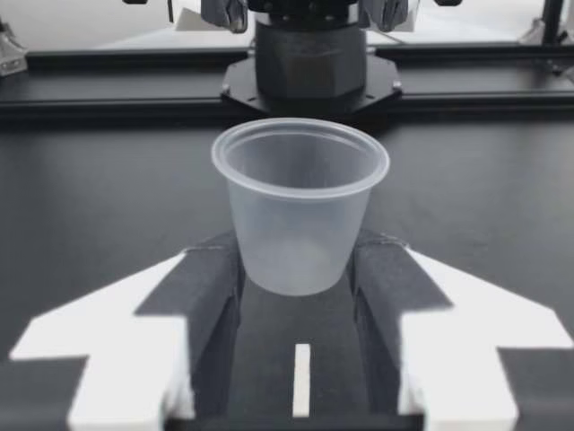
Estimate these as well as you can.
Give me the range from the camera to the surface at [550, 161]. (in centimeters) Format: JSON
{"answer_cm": 51.2}
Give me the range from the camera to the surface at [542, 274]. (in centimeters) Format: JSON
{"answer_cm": 38.9}
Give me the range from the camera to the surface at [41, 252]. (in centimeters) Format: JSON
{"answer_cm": 43.1}
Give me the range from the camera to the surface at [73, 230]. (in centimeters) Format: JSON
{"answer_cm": 45.4}
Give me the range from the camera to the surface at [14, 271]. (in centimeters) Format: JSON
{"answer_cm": 41.4}
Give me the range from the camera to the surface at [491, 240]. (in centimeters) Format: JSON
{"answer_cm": 42.2}
